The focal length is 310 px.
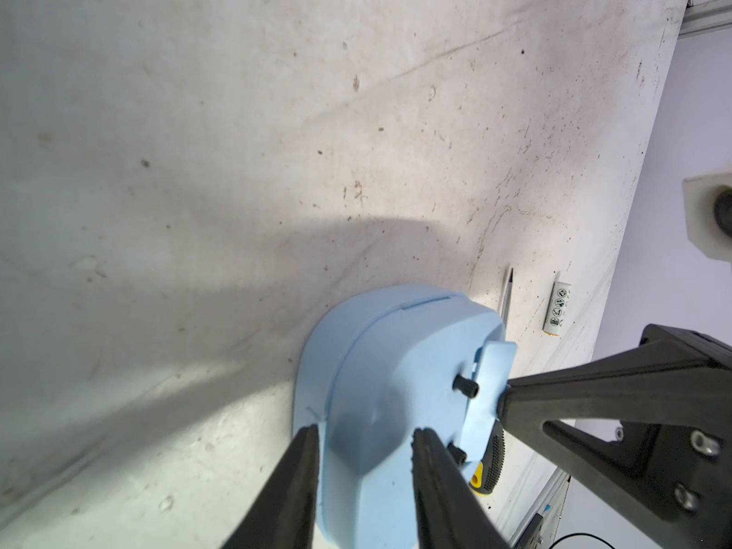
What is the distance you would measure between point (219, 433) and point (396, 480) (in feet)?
0.194

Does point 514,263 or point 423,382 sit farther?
point 514,263

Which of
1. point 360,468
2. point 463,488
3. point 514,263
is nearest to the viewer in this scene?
point 463,488

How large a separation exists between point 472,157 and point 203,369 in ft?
0.479

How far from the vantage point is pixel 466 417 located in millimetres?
128

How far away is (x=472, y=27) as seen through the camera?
13.4 centimetres

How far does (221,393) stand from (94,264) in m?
0.049

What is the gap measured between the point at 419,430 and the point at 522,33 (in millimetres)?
192

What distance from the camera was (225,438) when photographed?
0.102m

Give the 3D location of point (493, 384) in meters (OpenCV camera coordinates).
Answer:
(0.054, 0.044, 0.131)

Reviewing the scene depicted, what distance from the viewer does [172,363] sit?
3.36 inches

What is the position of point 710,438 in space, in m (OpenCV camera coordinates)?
(0.119, 0.053, 0.105)

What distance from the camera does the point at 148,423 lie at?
0.085m

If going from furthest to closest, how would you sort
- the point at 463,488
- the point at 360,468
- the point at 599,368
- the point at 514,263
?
the point at 514,263 → the point at 599,368 → the point at 360,468 → the point at 463,488

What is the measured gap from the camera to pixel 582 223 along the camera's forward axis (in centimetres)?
32.0

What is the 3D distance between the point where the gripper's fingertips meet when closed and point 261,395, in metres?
0.040

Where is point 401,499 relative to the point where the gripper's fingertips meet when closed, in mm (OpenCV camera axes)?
(11, 23, 10)

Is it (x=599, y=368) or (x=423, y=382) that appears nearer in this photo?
(x=423, y=382)

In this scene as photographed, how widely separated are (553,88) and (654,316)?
0.502 m

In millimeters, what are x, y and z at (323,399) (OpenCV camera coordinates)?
(-13, 37, 97)

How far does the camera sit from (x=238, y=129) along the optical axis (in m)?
0.082

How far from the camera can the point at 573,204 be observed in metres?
0.285

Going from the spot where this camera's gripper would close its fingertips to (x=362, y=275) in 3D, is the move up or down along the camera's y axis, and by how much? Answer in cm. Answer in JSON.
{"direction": "up", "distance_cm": 4.9}

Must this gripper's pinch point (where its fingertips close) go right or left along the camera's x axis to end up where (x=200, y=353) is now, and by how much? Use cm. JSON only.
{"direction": "left", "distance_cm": 4.9}

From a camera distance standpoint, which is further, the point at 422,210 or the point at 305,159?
the point at 422,210

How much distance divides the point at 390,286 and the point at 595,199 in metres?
0.326

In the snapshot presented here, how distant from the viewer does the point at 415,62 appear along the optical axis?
0.382 ft
